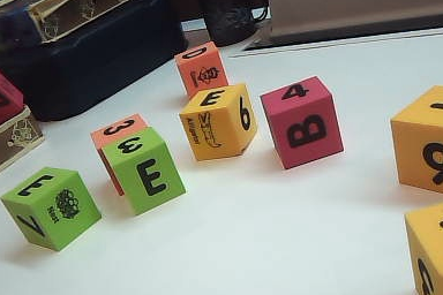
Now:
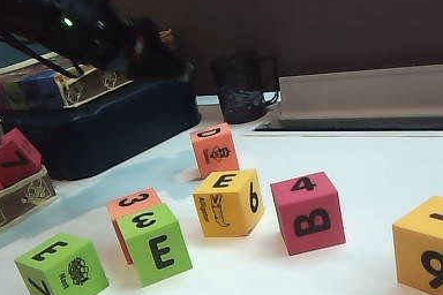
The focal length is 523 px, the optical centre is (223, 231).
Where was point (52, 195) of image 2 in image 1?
[39, 136]
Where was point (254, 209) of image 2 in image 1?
[246, 126]
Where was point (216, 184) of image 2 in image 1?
[203, 103]
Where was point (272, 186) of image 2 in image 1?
[262, 97]
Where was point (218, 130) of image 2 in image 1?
[204, 50]
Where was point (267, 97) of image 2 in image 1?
[255, 14]
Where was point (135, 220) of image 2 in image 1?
[121, 146]
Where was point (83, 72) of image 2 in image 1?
[58, 2]
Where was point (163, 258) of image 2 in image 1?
[153, 184]
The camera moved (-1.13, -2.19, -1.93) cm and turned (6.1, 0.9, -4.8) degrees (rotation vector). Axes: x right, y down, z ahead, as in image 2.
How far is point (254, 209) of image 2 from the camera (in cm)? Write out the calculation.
Match in image 1: (246, 126)
Lens distortion: small
Without the rotation = (246, 126) rotated by (-6.1, -0.9, 4.8) degrees = (244, 185)
Disparity in y = 185 - 209 = -24 px
Pixels from centre = 185 - 231 = -46 px
Depth = (focal length * move down - pixels from centre * move ahead) / disparity = (523 * (-2.19) - (-46) * (-1.93)) / (-24) = (-1145.37 - 88.78) / (-24) = -1234.15 / (-24) = 51.4 cm
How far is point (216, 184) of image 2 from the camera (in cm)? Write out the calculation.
Match in image 1: (203, 103)
Lens distortion: small
Without the rotation = (203, 103) rotated by (-6.1, -0.9, 4.8) degrees = (204, 159)
Disparity in y = 159 - 184 = -25 px
Pixels from centre = 159 - 231 = -72 px
Depth = (focal length * move down - pixels from centre * move ahead) / disparity = (523 * (-2.19) - (-72) * (-1.93)) / (-25) = (-1145.37 - 138.96) / (-25) = -1284.33 / (-25) = 51.4 cm
